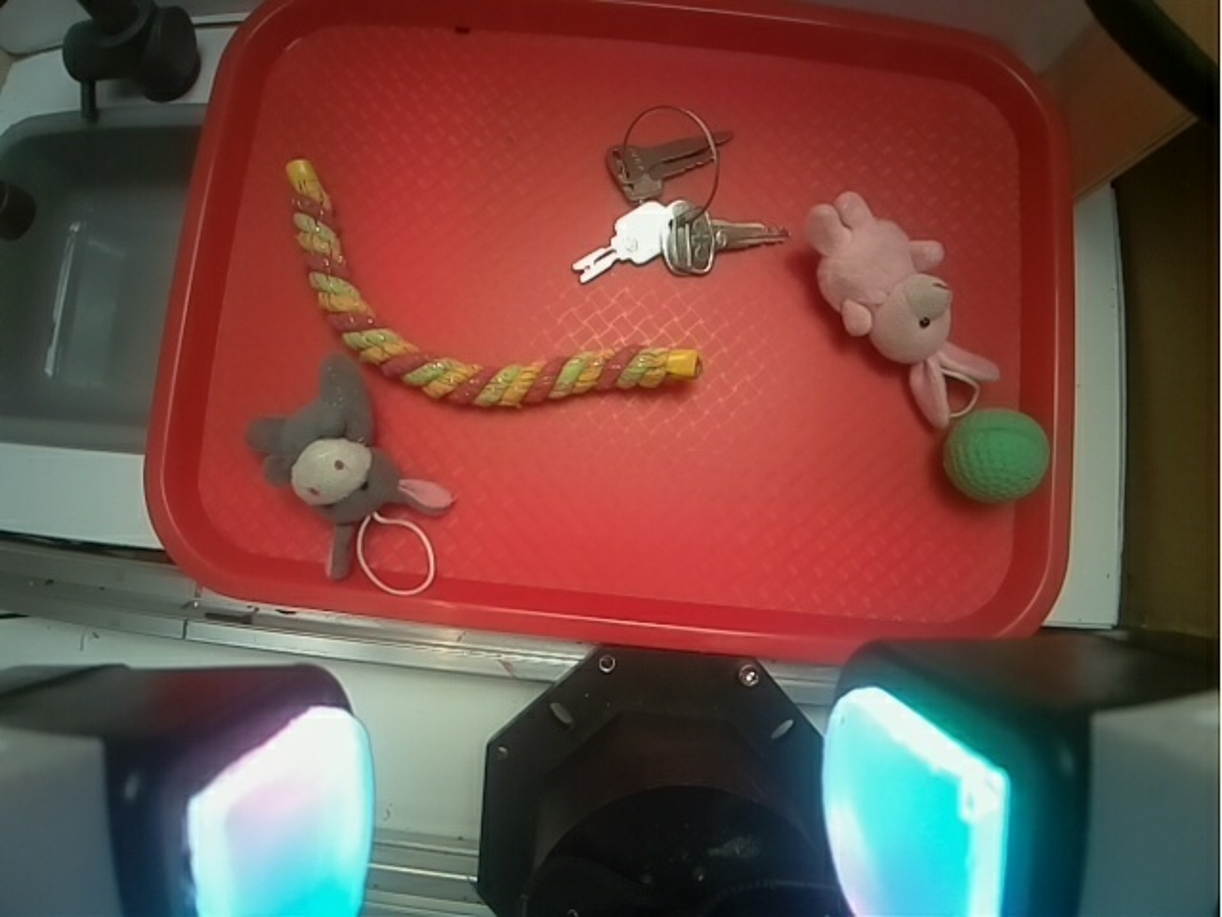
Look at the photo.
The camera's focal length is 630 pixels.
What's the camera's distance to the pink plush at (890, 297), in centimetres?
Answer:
26.4 centimetres
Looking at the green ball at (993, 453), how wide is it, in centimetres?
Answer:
4.5 centimetres
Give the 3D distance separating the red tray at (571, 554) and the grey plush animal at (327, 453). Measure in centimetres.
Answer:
11.2 centimetres
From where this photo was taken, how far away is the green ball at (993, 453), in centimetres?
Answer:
26.3 centimetres
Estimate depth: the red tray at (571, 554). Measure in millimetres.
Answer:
284 millimetres
